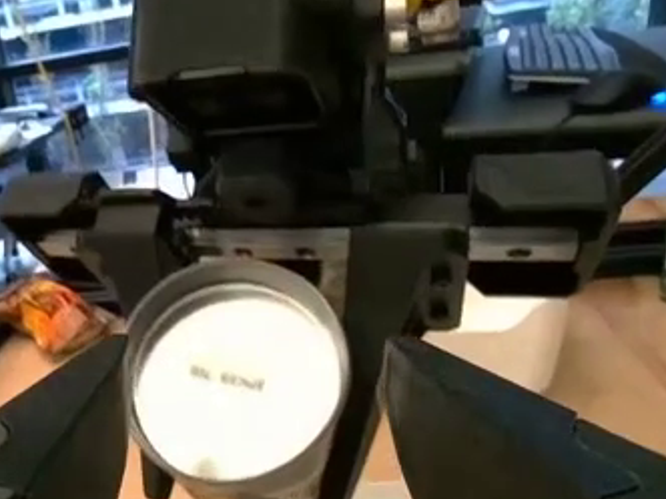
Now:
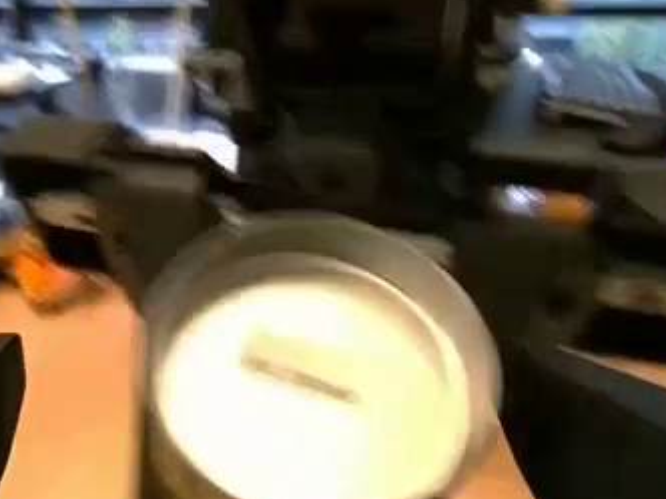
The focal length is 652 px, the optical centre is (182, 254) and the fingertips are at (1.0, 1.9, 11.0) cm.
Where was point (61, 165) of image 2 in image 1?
[46, 218]
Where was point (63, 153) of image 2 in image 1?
[45, 209]
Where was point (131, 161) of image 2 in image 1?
[102, 206]
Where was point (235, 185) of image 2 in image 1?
[192, 210]
